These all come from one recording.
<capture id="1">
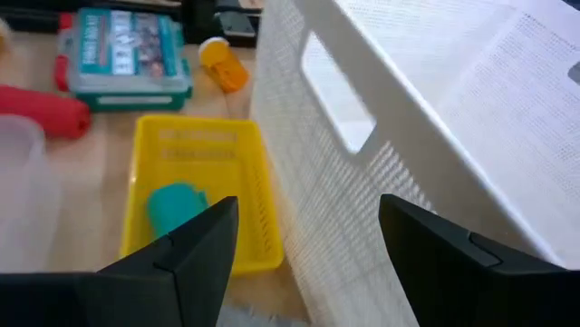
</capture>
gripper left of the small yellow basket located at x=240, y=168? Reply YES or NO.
NO
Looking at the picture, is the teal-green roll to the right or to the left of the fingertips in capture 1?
left
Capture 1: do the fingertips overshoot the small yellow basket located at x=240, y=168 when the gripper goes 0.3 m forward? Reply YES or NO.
YES
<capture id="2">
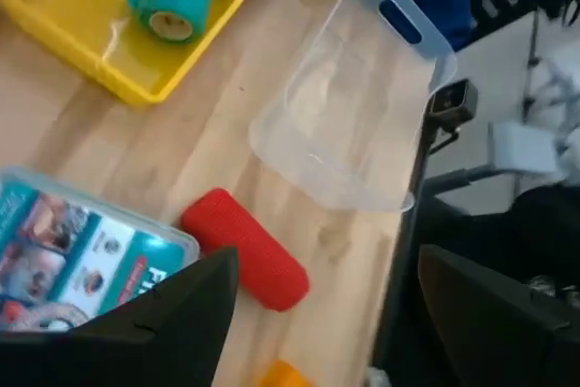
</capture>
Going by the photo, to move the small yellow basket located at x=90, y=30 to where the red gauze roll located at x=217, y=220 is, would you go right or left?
right
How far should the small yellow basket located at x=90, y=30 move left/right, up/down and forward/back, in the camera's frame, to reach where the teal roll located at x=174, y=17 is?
right by 0.059 m, up by 0.009 m, forward by 0.001 m
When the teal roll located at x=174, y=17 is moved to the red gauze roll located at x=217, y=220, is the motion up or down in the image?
down
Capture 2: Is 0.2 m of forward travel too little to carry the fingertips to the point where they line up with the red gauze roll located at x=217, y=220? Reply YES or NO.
NO
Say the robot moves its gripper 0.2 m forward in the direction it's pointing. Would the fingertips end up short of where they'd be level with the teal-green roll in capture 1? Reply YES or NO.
NO
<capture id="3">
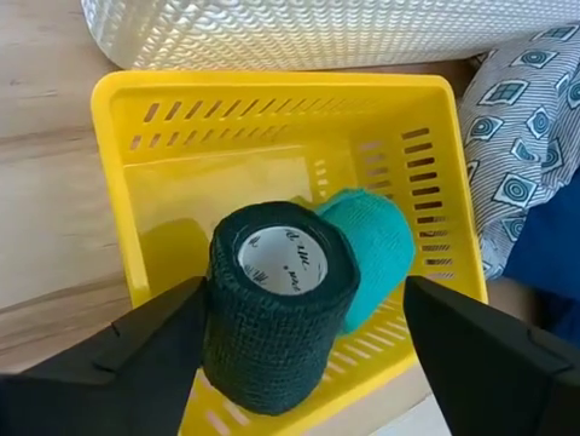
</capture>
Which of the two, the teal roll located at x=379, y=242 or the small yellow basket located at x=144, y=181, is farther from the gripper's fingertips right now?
the small yellow basket
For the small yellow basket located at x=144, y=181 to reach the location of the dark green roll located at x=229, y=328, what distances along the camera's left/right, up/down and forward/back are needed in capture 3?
right by 0.039 m, down by 0.043 m, back by 0.052 m
